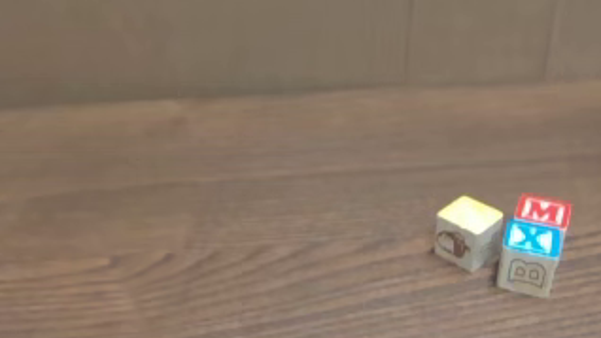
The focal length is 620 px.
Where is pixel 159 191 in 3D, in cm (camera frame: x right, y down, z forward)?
(-10.5, 1.7, 46.1)

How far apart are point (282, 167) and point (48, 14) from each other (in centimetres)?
29.7

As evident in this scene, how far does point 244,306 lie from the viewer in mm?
351

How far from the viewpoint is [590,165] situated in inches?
18.80

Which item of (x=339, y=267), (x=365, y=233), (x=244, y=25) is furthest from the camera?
(x=244, y=25)

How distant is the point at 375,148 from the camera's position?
0.512 m

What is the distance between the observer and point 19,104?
643 mm

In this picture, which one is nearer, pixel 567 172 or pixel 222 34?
pixel 567 172

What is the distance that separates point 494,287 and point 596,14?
1.293ft

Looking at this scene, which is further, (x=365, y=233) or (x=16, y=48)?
(x=16, y=48)

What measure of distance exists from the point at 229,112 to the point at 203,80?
7.5 centimetres

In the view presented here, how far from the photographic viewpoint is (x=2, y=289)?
1.208 feet

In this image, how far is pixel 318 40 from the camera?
61.9 centimetres

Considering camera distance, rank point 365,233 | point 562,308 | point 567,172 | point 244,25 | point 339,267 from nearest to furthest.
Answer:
point 562,308 → point 339,267 → point 365,233 → point 567,172 → point 244,25

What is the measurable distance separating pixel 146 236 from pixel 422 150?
0.233 metres

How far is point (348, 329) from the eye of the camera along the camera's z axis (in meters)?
0.333

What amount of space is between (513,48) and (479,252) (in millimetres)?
338

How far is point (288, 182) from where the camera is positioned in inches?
18.38

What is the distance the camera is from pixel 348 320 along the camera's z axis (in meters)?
0.338

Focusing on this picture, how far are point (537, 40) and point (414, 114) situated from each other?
0.174 metres

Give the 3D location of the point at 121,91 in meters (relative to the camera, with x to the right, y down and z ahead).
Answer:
(-0.186, -0.080, 0.639)

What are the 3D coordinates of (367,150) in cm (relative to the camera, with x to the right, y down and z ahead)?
(5.5, -1.6, 50.9)
